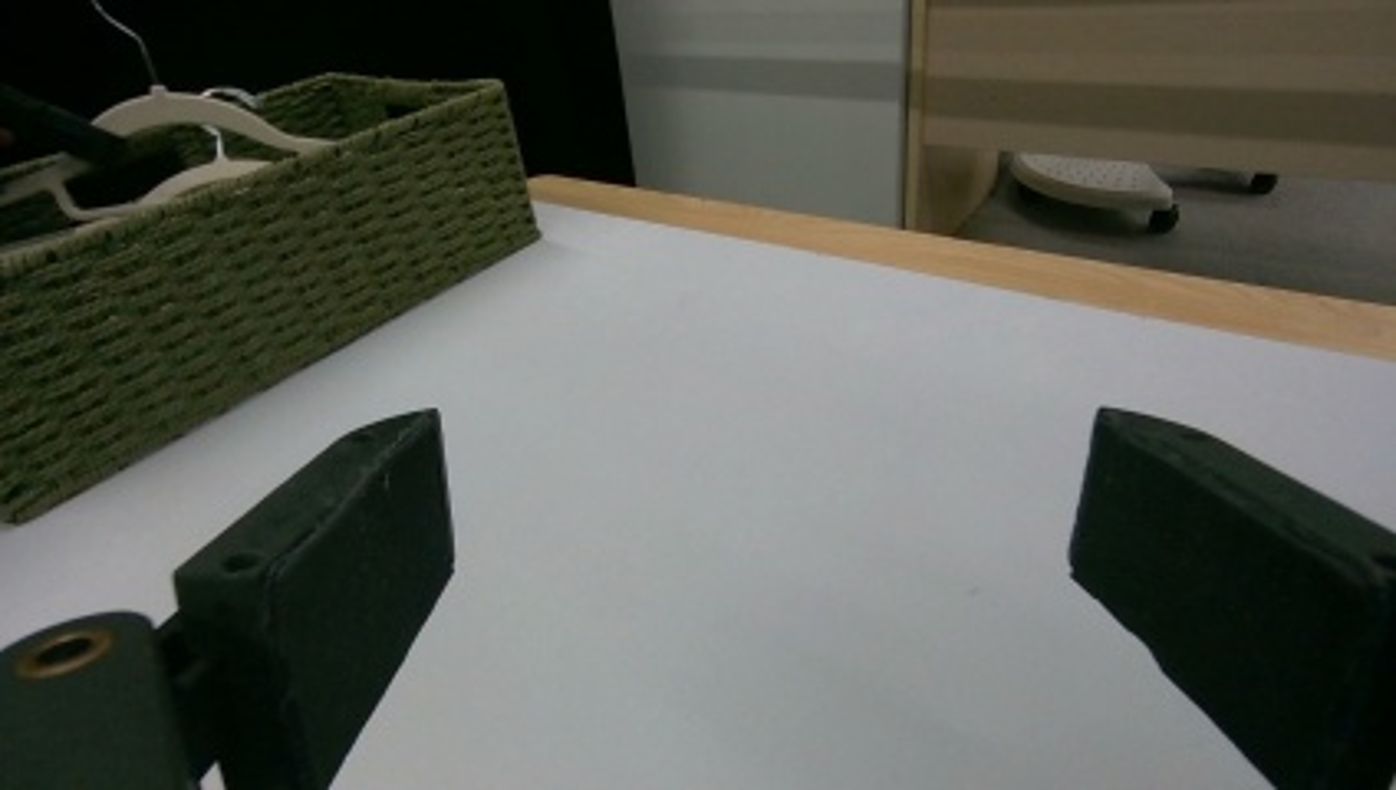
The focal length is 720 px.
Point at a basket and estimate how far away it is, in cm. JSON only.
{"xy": [172, 307], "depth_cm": 39.5}
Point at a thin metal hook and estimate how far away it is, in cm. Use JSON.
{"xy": [143, 41], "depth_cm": 93.4}
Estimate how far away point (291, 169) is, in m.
0.423
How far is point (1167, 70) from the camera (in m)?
1.176
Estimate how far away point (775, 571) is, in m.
0.283
